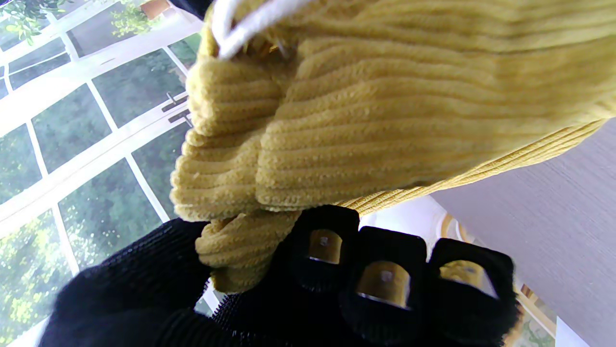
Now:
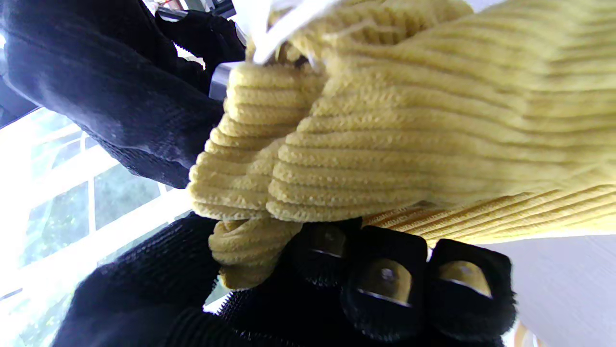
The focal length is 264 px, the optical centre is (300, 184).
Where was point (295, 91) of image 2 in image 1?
moved
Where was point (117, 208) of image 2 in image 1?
[66, 147]
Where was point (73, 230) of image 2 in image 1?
[23, 174]
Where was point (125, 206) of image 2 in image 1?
[75, 145]
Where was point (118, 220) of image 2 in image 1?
[70, 159]
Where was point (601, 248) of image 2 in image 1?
hidden
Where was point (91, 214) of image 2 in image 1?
[39, 156]
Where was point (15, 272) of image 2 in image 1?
out of view
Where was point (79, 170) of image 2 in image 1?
[13, 112]
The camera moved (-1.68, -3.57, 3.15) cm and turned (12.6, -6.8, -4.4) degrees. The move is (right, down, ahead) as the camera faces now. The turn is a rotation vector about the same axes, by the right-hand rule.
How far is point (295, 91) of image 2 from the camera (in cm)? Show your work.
Match in image 1: it moved, so can't triangulate
Depth ≈ 8.4 cm
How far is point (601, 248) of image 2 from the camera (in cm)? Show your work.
Match in image 1: hidden, so can't triangulate
Depth ≈ 22.2 cm
